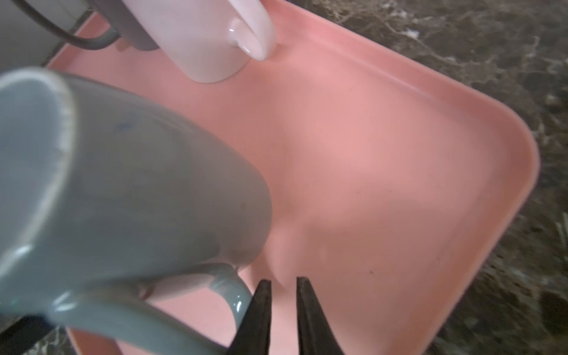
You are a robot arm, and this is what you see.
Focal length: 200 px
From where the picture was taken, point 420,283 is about 108 millimeters away.
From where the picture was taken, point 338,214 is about 125 millimeters away.
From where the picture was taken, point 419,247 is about 111 millimeters away.
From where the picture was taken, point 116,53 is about 210 millimeters away.
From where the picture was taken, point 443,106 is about 125 millimeters away.
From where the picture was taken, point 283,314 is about 119 millimeters away.
